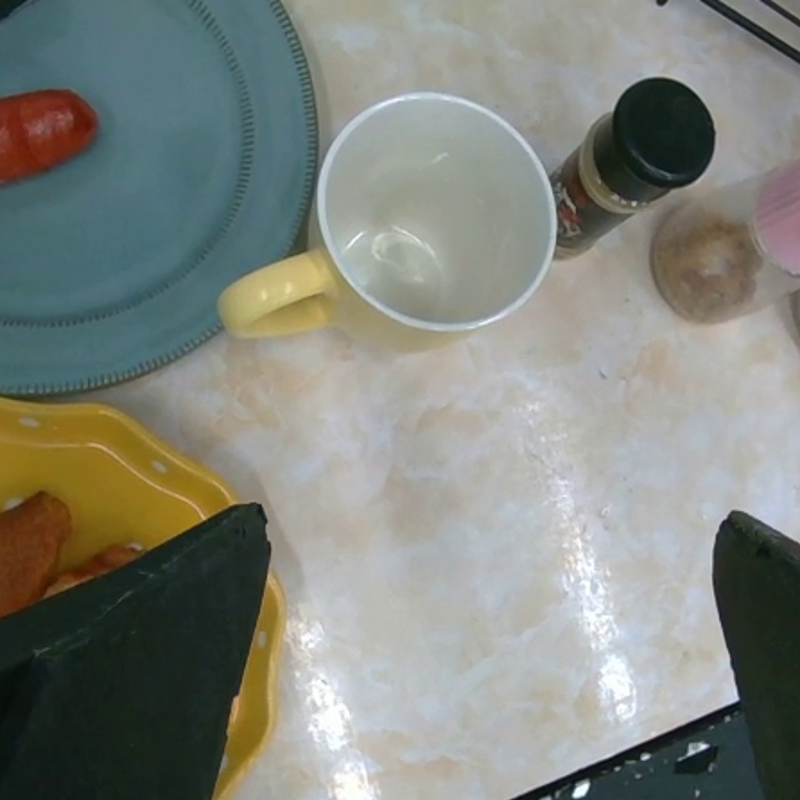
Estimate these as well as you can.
Q1. For a person standing where the camera is and facing the same way, which hand, left or right, is farther from the teal plate near (29, 287)?
A1. Right.

Q2. If the teal plate near (29, 287) gets towed away from the middle of the image, which side goes last, right or left?
A2. Right.

